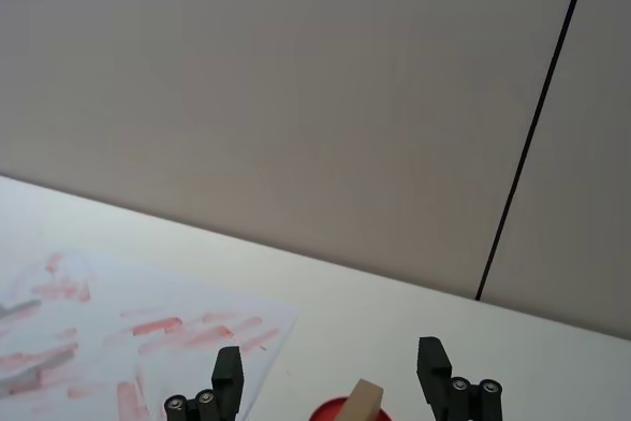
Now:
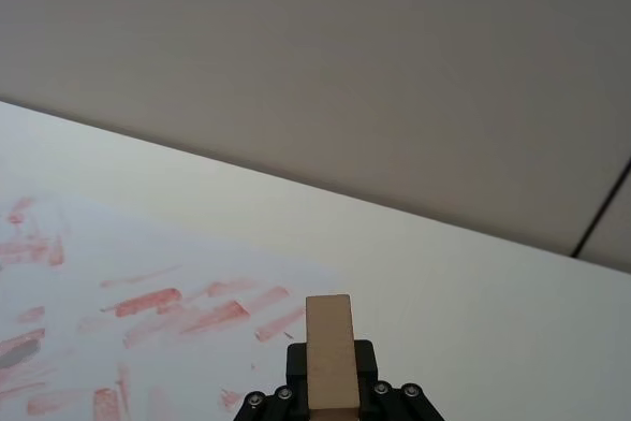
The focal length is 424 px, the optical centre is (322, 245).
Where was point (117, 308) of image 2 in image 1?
[133, 330]
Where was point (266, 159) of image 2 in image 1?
[245, 233]
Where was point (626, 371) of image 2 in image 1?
[503, 371]
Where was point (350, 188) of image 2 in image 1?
[309, 254]
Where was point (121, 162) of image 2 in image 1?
[134, 231]
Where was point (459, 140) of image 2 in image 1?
[385, 217]
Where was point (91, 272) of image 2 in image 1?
[112, 305]
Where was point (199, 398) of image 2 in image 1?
[196, 388]
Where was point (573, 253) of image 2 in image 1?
[476, 297]
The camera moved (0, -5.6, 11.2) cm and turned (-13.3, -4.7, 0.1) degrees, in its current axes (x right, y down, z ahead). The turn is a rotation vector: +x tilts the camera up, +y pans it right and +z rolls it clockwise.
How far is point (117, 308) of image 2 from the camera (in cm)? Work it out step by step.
Same point in image 1: (133, 330)
Lens distortion: small
Without the rotation = (133, 330) rotated by (13.3, 4.7, -0.1) degrees = (177, 230)
Disparity in y = 230 - 308 = -78 px
Pixels from centre = 230 - 245 = -15 px
Depth = (focal length * move down - pixels from centre * move ahead) / disparity = (424 * (-5.6) - (-15) * 11.2) / (-78) = (-2374.4 - (-168)) / (-78) = -2206.4 / (-78) = 28.3 cm
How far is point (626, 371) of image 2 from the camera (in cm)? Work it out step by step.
Same point in image 1: (503, 371)
Lens distortion: small
Without the rotation = (503, 371) rotated by (13.3, 4.7, -0.1) degrees = (537, 271)
Disparity in y = 271 - 371 = -100 px
Pixels from centre = 271 - 245 = 26 px
Depth = (focal length * move down - pixels from centre * move ahead) / disparity = (424 * (-5.6) - 26 * 11.2) / (-100) = (-2374.4 - 291.2) / (-100) = -2665.6 / (-100) = 26.7 cm
